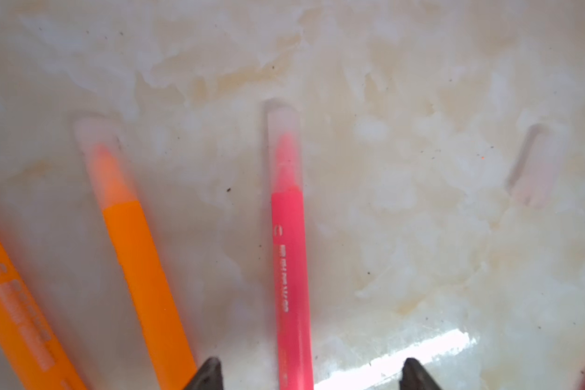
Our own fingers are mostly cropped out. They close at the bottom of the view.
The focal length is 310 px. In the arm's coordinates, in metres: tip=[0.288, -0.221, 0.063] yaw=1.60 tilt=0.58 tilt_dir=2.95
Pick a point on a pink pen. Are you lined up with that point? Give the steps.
Pink pen: at (292, 295)
Spot straight below the gripper: (291, 330)
Gap right in the picture ≈ 0.000 m
Gap up in the picture ≈ 0.014 m
Picture right, in the arm's axes = (cos(yaw), sin(yaw)) = (cos(1.60), sin(1.60)) = (-0.029, 1.000)
Picture up, in the arm's axes = (-sin(yaw), cos(yaw)) = (-1.000, -0.029)
Move = gap right · picture right + gap up · picture up = 0.000 · (-0.029, 1.000) + 0.014 · (-1.000, -0.029) = (-0.014, 0.000) m
Target = tip + move = (0.288, -0.221) + (-0.014, 0.000) = (0.274, -0.221) m
Distance to move = √((-0.014)² + 0.000²) = 0.014 m
Lined up (within 0.02 m)? 0.014 < 0.02, so yes
